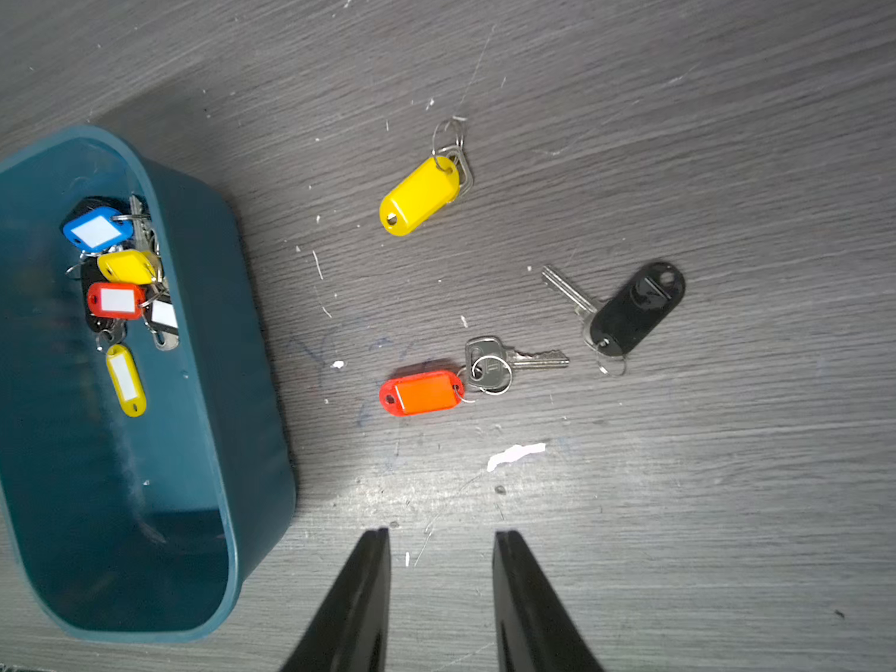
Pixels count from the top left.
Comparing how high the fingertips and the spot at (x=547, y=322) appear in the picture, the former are lower.
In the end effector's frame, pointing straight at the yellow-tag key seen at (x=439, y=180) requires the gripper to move up.
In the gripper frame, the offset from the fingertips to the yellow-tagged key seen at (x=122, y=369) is 23.0cm to the left, 6.3cm down and 16.7cm forward.
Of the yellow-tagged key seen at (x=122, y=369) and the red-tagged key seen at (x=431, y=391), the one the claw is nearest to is the red-tagged key.
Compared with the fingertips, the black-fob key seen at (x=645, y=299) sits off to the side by 8.9cm to the right.
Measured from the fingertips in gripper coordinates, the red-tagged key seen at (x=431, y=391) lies 1.4cm to the left, 4.3cm down and 11.8cm forward.
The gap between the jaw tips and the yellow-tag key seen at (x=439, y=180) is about 16.1cm.
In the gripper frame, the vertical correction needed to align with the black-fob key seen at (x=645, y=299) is 1.2cm up.
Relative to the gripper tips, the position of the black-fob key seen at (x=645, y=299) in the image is higher.
